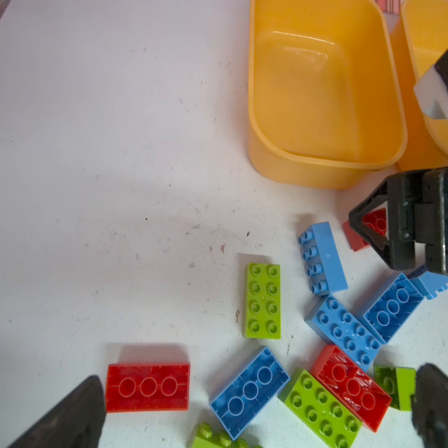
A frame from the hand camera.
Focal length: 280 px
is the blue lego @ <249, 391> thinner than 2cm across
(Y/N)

N.

